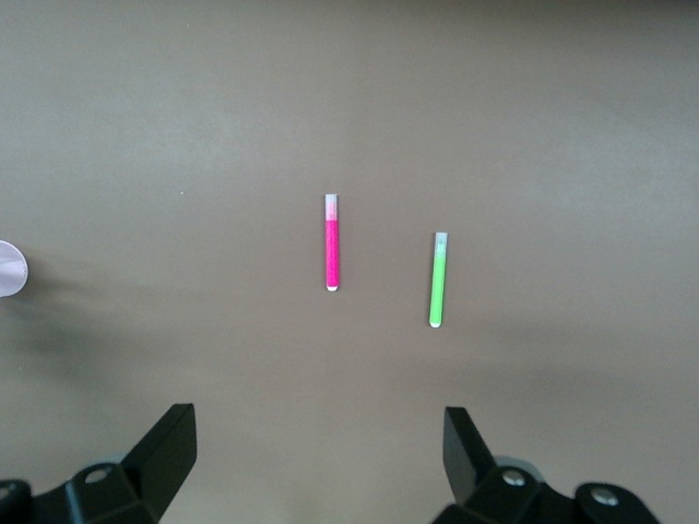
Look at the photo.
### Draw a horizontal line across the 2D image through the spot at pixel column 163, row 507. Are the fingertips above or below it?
Above.

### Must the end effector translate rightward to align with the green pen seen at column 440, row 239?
Yes.

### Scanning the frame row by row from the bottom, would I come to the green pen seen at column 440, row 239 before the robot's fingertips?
No.

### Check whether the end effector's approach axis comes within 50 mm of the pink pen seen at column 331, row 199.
No.

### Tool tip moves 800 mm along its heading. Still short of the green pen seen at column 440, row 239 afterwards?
No.

